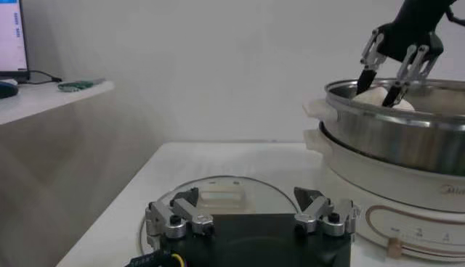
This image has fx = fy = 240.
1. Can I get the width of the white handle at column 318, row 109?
1.7 in
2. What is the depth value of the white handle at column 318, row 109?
15.3 in
